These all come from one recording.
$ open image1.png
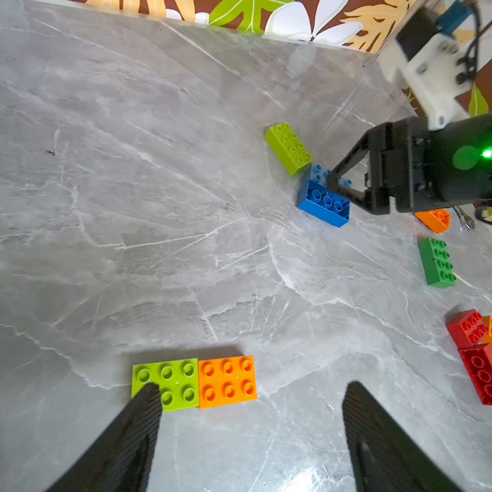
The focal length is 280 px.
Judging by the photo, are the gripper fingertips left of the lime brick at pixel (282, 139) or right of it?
left
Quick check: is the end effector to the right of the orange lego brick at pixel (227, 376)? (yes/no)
yes
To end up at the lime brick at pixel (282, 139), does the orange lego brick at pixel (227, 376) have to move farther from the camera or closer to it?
farther
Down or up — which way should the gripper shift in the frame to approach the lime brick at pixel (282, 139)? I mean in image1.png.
up
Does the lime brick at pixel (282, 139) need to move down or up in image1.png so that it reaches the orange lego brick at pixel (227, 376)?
down
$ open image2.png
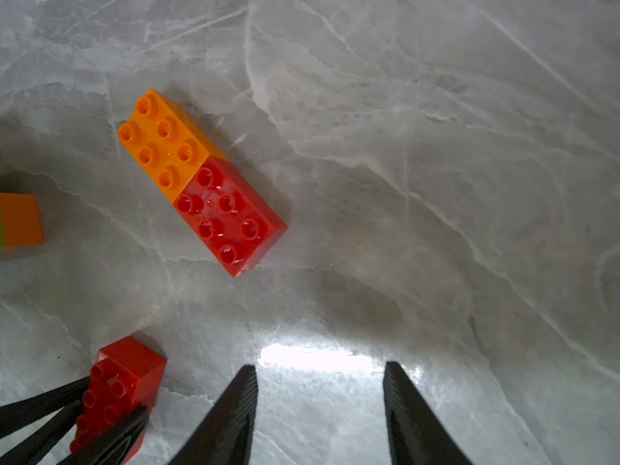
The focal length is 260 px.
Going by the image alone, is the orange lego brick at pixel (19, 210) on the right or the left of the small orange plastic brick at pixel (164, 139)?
left
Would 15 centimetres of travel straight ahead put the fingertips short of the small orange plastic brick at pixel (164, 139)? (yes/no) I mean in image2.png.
no
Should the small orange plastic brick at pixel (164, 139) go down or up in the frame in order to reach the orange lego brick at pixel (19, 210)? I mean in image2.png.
down
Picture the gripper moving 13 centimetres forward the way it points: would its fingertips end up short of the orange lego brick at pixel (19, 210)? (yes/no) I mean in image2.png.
no
